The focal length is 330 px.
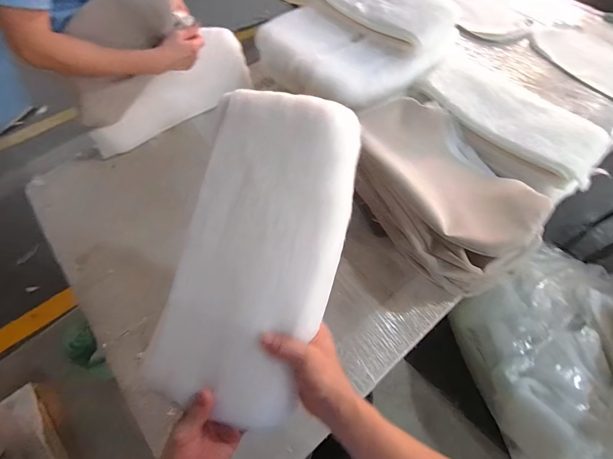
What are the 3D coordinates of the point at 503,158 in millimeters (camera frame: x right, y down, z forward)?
(489, -175, 816)

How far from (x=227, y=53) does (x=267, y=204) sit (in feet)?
2.256

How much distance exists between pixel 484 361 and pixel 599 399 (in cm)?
29.8

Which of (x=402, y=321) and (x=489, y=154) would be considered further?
(x=489, y=154)

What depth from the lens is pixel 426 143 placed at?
81.5 cm

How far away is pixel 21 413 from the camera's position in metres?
1.124

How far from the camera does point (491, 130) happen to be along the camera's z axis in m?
0.819

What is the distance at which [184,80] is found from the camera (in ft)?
3.018

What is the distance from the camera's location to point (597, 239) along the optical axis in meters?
1.516

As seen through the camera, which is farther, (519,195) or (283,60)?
(283,60)

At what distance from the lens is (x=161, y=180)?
0.855 meters

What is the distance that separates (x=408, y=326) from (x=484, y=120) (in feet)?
1.800

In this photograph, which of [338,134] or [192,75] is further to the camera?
[192,75]

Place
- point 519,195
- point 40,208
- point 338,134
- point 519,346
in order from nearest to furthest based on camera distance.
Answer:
point 338,134, point 519,195, point 40,208, point 519,346

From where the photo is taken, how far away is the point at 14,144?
2030mm

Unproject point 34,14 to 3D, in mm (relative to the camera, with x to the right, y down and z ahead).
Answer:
(-569, -451, 689)

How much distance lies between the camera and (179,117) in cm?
99.0

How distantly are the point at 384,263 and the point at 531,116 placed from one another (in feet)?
1.710

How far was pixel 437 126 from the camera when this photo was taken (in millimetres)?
821

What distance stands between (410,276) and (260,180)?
465mm

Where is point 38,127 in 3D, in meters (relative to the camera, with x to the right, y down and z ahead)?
(-1.697, -0.644, 2.082)

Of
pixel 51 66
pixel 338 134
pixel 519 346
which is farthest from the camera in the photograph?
pixel 519 346

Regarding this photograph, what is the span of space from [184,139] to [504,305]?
3.739ft
